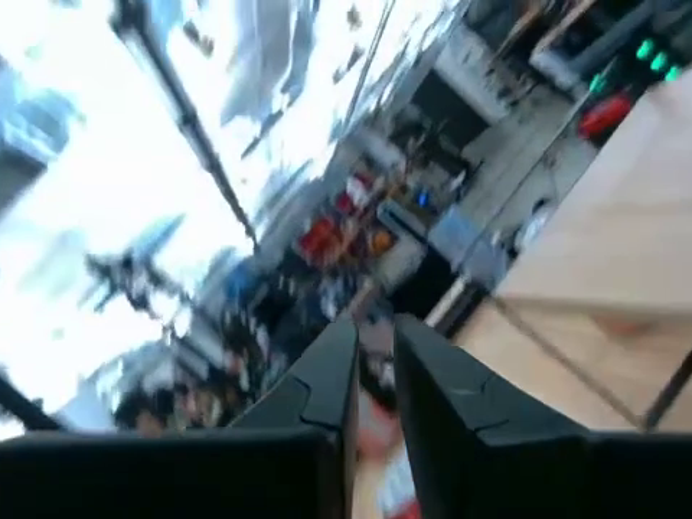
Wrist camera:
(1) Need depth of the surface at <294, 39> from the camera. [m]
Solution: 3.17 metres.
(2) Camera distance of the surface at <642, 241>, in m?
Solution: 0.22 metres.
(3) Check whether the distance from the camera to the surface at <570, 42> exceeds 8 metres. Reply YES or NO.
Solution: NO.
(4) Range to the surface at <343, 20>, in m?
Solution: 3.47 metres.
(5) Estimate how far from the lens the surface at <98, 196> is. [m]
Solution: 2.76 metres.
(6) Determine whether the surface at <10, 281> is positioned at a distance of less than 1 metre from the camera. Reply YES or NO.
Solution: NO.
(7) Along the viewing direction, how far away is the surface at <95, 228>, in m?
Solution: 2.89 metres.
